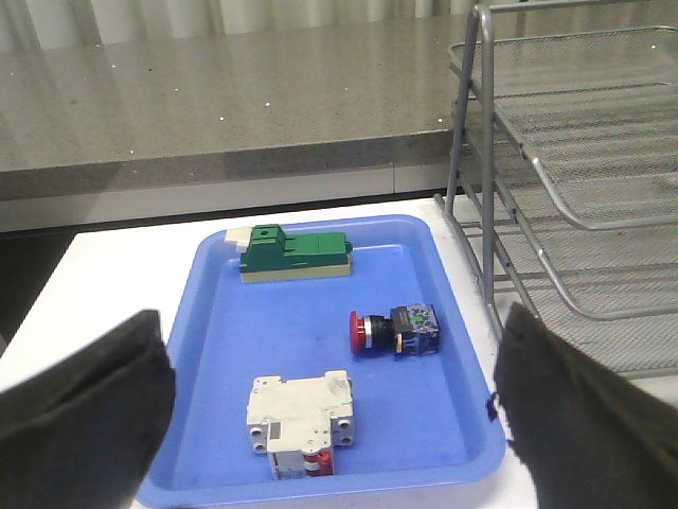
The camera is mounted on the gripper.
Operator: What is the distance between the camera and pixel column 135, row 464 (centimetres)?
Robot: 9.2 centimetres.
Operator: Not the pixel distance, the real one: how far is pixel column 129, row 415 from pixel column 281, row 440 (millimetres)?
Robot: 291 millimetres.
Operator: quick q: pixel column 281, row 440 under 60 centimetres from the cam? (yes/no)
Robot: Yes.
